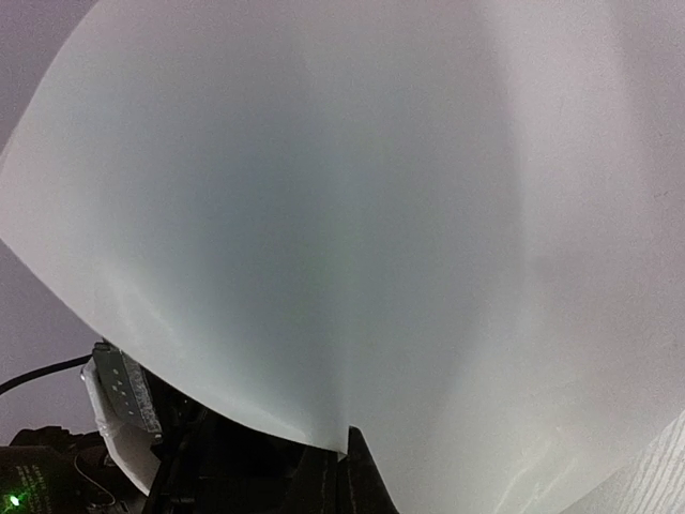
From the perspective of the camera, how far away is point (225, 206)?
0.638 ft

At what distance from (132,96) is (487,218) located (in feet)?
0.75

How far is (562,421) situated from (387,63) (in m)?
0.23

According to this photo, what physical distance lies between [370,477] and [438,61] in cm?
20.4

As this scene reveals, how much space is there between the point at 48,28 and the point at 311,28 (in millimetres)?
425

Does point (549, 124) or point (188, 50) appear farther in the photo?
point (188, 50)

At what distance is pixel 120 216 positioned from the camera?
0.644ft

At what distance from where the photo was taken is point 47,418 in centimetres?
39.7

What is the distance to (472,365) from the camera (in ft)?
0.61

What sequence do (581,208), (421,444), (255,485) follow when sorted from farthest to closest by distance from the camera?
1. (421,444)
2. (581,208)
3. (255,485)

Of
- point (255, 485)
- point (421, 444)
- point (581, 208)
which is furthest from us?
point (421, 444)

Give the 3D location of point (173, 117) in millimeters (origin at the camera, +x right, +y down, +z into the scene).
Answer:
(-96, -84, 196)

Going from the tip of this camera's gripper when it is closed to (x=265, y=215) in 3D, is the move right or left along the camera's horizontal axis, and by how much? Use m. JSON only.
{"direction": "left", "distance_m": 0.039}

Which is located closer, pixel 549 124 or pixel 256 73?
pixel 549 124

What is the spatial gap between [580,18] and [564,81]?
0.04 m

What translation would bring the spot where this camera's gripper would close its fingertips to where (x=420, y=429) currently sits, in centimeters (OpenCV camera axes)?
(4.5, 4.4, 9.2)

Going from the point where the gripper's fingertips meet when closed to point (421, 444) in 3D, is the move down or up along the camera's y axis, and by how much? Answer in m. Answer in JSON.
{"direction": "down", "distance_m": 0.053}

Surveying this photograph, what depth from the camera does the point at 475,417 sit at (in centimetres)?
18.4

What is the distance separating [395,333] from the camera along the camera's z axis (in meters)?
0.19

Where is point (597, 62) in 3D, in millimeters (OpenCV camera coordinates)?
(144, -107, 147)

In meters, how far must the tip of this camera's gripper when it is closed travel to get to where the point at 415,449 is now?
0.12

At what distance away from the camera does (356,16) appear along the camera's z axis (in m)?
0.19

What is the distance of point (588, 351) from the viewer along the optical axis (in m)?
0.17

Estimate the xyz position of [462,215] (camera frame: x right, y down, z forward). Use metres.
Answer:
(0.068, -0.022, 0.188)

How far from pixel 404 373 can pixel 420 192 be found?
0.10m

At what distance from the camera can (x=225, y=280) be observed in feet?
0.63
